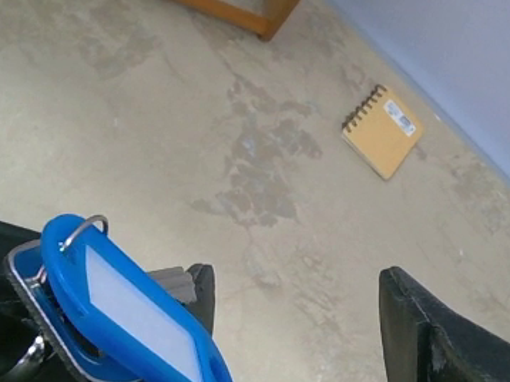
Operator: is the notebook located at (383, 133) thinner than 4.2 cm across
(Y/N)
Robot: N
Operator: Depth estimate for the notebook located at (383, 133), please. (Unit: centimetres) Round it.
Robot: 68 cm
